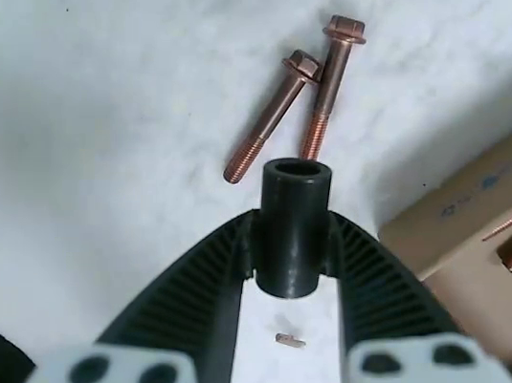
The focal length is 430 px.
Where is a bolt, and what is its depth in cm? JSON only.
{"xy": [300, 64], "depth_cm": 19.1}
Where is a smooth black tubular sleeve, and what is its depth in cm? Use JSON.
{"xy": [292, 223], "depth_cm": 11.7}
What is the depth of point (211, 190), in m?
0.224
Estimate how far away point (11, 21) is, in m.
0.196
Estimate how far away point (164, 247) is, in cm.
23.4
